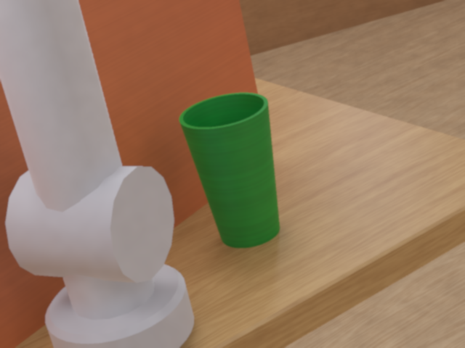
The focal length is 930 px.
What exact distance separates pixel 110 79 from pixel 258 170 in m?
0.130

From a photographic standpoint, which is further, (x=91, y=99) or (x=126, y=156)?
(x=126, y=156)

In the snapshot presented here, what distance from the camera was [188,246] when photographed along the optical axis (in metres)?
0.741

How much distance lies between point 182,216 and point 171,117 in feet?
0.282

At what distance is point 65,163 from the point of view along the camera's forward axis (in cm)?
55.5

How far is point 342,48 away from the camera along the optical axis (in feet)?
11.218

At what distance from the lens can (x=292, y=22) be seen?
11.661 ft

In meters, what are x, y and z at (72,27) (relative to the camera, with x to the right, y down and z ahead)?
(-0.092, -0.084, 0.535)

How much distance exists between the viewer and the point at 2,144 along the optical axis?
2.064 feet

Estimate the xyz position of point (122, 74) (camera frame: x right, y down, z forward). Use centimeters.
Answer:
(-8.4, -7.6, 70.8)

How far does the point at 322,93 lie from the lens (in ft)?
9.995

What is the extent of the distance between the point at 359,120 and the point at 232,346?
352mm

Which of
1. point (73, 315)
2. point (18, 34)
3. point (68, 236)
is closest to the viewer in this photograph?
point (18, 34)

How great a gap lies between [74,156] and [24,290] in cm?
14.9

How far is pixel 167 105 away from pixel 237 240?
125mm

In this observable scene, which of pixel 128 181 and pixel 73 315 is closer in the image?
pixel 128 181

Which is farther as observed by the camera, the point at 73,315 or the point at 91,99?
the point at 73,315

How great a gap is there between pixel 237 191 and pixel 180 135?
0.322ft

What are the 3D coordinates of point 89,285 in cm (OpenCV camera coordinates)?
(-9.1, 7.1, 59.1)

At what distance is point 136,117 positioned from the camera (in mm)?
726

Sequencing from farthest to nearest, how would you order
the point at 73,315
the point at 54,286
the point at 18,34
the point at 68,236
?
the point at 54,286
the point at 73,315
the point at 68,236
the point at 18,34

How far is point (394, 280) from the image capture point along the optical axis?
685 millimetres

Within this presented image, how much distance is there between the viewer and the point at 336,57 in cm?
333.7
